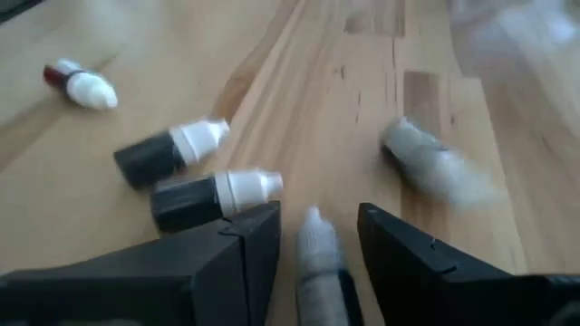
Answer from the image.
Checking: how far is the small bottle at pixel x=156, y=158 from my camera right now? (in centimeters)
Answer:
12.3 cm
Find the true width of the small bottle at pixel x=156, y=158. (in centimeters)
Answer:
1.8 cm
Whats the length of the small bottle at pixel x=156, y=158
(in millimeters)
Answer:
48 mm
